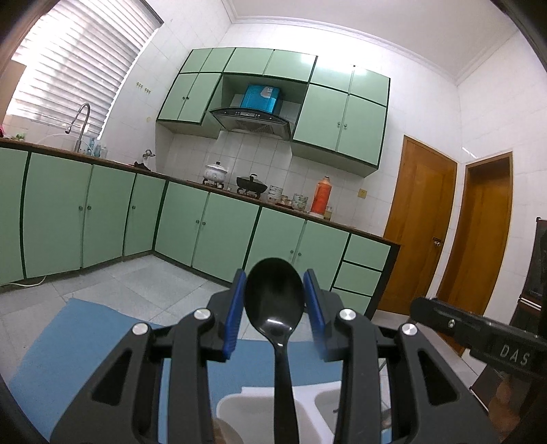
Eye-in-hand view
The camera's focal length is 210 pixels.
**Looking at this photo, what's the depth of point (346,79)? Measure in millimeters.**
1592 millimeters

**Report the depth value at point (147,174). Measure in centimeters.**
147.5 centimeters

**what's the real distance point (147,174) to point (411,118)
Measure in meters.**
2.918 meters

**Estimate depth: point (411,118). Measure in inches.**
76.5 inches

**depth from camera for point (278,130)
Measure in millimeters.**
1904 millimeters

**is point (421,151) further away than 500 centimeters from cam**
no

